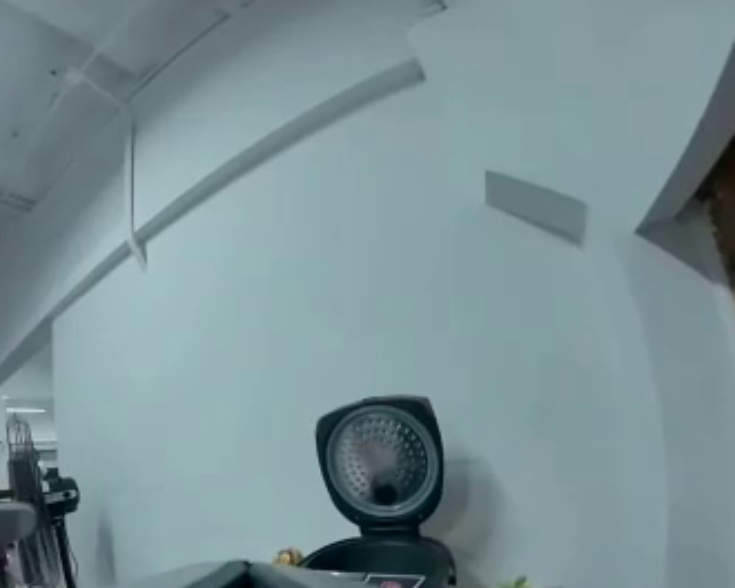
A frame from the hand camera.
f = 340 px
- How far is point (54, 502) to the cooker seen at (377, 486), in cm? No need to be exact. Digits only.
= 126
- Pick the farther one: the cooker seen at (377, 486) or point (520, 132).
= point (520, 132)
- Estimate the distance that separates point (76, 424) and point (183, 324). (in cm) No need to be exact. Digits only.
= 95
